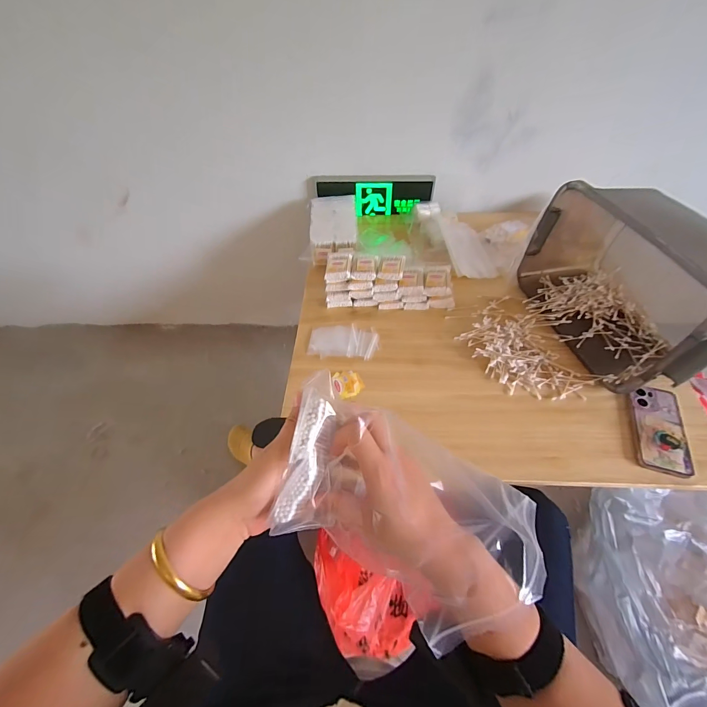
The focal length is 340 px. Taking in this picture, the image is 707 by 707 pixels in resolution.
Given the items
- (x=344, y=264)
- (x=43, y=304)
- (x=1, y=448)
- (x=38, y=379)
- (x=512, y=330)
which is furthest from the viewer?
(x=43, y=304)

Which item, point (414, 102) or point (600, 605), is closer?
point (600, 605)

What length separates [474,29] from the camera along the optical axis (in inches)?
30.59

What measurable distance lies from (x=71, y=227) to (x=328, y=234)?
1.156 m

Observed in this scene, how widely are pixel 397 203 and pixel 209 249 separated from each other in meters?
0.956

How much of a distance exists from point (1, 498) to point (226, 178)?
143.2cm

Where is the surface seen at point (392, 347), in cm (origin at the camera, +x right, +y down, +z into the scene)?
(8.6, -1.3, 75.4)

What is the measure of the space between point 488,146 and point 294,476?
39.27 inches

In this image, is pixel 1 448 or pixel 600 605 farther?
pixel 1 448

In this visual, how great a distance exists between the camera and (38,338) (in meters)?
1.404

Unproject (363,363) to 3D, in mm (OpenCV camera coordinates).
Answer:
(20, 20, 726)

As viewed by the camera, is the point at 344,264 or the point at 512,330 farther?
the point at 344,264

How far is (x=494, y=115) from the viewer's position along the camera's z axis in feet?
2.854

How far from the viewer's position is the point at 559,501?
3.498 ft

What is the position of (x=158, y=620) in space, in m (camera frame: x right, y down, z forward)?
(-0.143, 0.195, 0.252)

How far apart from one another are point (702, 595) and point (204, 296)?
190.7 cm

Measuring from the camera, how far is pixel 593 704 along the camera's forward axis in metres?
0.232

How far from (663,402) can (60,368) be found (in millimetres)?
1899

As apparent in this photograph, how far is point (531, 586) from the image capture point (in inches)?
10.28

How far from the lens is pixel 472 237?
933mm

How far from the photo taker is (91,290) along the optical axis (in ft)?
4.944

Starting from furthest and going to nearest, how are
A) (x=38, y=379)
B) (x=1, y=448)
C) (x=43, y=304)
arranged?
(x=43, y=304), (x=38, y=379), (x=1, y=448)

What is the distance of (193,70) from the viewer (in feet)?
4.300
